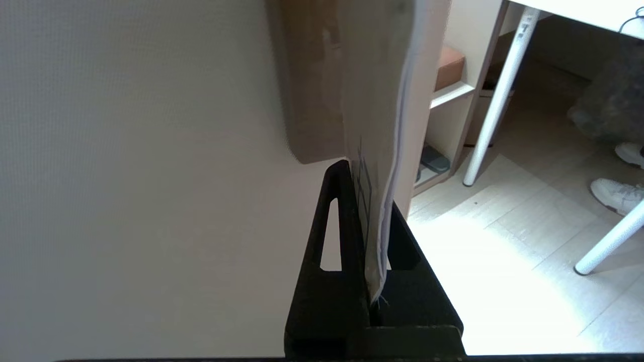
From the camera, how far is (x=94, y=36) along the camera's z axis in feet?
0.51

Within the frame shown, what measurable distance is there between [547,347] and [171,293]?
3.472 feet

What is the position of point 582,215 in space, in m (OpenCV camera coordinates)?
(0.967, 0.093, 1.218)

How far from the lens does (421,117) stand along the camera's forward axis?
289 millimetres

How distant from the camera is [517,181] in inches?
52.64

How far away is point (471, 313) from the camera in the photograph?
102.1 centimetres

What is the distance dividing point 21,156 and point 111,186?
0.05 m

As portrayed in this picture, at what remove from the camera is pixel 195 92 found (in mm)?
190

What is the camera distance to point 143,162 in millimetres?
216

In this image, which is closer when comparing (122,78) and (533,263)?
(122,78)

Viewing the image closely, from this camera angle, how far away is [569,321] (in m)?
0.99

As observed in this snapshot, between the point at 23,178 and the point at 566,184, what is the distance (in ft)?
5.29

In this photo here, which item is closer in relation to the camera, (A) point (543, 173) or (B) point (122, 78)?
(B) point (122, 78)

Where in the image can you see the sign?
(382, 126)

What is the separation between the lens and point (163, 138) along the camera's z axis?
0.678 ft

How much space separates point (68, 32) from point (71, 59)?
13 mm

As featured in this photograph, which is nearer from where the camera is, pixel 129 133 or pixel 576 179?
pixel 129 133

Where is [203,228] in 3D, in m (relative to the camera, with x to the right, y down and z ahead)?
(-0.104, 0.032, 0.283)
